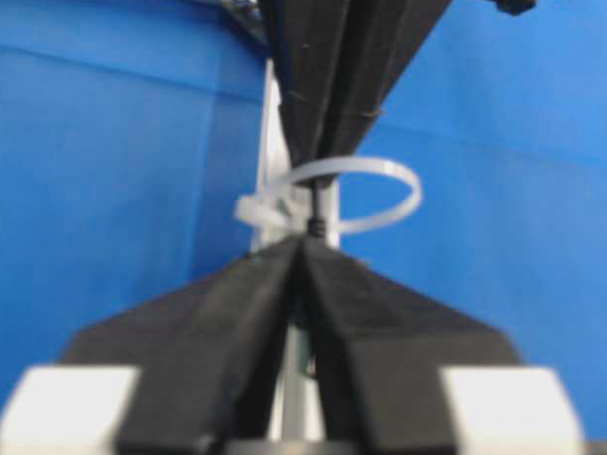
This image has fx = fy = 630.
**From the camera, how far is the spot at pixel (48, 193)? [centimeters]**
Looks like 25.4 cm.

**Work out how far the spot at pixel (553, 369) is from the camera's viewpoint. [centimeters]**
The depth is 26.5 cm.

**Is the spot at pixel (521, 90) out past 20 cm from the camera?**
yes

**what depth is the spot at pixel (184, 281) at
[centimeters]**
Around 24.7 cm.

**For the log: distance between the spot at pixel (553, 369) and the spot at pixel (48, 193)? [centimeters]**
About 22.2 cm.

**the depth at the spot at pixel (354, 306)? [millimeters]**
Roughly 90 mm from the viewpoint.

